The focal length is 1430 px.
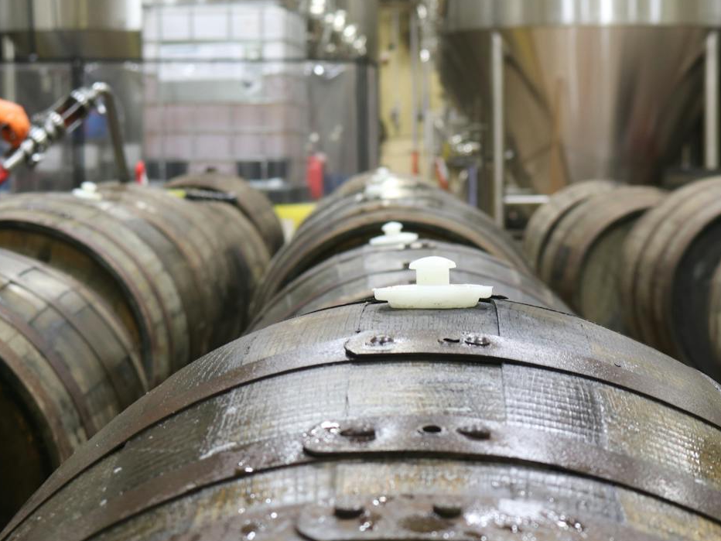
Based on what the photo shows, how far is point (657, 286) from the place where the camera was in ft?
23.6

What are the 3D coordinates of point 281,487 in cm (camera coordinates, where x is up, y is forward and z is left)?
(-21, 137, 7)

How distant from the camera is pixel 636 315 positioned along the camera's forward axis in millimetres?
7690

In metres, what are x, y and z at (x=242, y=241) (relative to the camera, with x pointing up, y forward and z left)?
(0.14, 6.91, 0.56)

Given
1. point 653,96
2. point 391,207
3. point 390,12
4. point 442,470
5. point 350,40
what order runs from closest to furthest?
point 442,470 < point 391,207 < point 653,96 < point 350,40 < point 390,12

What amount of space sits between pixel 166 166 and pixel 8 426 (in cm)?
966

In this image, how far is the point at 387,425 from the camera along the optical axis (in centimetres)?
148

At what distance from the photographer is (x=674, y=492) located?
143 centimetres

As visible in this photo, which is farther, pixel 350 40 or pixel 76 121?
pixel 350 40

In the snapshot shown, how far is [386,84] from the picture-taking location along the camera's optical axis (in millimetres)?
32925

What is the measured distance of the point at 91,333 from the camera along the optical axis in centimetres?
358

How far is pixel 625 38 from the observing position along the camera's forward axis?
1396 cm

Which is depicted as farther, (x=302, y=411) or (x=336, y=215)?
(x=336, y=215)

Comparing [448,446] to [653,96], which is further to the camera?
[653,96]

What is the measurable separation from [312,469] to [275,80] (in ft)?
37.2

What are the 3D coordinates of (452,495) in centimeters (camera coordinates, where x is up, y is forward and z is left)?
(-21, 132, -8)

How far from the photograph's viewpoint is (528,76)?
47.1ft

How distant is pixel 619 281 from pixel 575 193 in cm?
250

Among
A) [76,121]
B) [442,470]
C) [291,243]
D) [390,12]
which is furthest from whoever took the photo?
[390,12]

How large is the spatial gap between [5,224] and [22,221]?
0.20ft

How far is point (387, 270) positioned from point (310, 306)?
223 mm

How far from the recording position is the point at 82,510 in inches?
61.0

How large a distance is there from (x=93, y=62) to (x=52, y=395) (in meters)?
10.5
